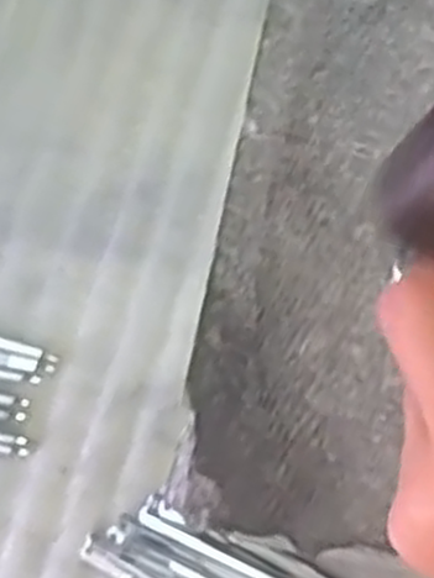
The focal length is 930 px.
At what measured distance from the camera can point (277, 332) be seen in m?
0.29

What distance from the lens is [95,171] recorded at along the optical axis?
0.36m

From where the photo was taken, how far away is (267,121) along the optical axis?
0.991 feet

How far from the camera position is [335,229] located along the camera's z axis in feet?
0.96

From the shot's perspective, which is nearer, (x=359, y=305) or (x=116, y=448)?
(x=359, y=305)

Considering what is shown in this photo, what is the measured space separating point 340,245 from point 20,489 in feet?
0.48

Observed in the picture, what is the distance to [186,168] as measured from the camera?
355mm

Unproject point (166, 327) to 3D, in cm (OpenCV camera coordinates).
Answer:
(-1.8, 1.4, 35.4)

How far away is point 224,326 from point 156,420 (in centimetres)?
7.1

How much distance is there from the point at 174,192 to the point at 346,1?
3.89 inches

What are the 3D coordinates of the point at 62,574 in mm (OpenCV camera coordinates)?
(-52, 97, 344)

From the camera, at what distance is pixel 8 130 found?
1.199 ft

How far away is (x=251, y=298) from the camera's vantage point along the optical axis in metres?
0.29

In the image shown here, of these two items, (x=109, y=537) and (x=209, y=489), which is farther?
(x=109, y=537)

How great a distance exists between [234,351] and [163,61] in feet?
0.44

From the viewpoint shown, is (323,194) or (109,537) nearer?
(323,194)

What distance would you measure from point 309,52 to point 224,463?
0.13 m

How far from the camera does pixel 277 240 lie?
0.29 metres

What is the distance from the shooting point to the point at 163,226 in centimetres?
35.5

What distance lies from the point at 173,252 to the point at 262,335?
77mm

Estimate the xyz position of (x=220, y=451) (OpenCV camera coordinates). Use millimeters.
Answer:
(2, 48, 288)
